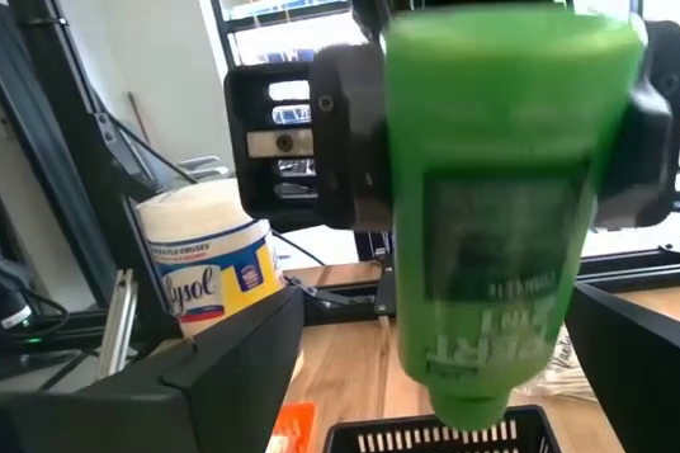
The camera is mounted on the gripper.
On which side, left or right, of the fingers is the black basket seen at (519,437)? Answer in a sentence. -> To bring the tool in line with the black basket seen at (519,437), nudge it right.
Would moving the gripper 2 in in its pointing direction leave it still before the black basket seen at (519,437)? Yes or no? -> yes
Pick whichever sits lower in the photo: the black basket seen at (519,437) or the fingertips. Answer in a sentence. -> The black basket seen at (519,437) is lower in the photo.
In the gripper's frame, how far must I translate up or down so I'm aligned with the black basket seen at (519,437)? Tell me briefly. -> Move the gripper 18.6 cm down.
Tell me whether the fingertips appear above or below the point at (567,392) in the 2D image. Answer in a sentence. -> The fingertips appear above the point at (567,392) in the 2D image.
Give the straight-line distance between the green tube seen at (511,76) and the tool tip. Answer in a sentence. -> The distance from the fingertips to the green tube seen at (511,76) is 6.7 cm.
